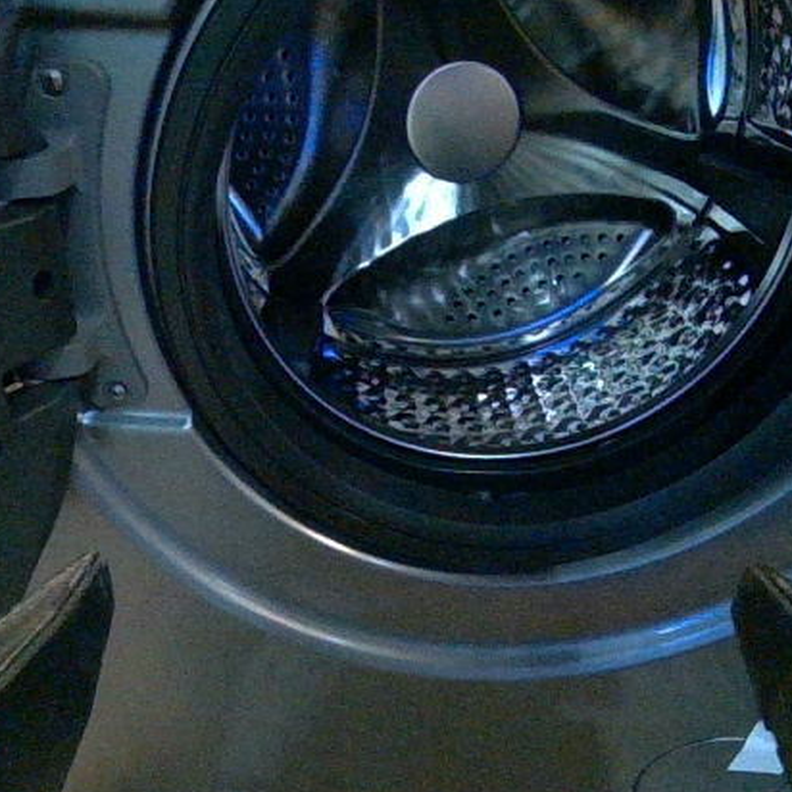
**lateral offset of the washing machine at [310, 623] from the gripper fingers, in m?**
0.031m left.

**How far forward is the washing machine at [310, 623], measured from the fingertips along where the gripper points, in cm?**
I'd say 26.8cm.

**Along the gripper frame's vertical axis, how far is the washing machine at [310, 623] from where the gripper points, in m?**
Move 0.262m down.

